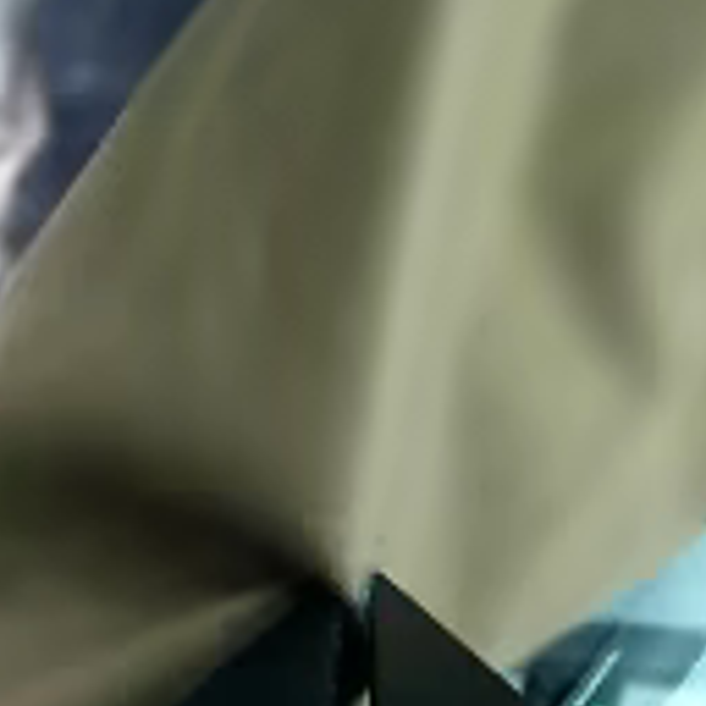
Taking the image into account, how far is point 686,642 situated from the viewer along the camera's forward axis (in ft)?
1.652

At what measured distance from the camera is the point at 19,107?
0.850 feet

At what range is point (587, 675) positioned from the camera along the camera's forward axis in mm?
461

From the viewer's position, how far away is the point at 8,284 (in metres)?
0.263

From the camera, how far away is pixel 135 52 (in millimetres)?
276

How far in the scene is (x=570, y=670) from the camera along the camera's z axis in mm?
451

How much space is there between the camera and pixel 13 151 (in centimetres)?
26.0
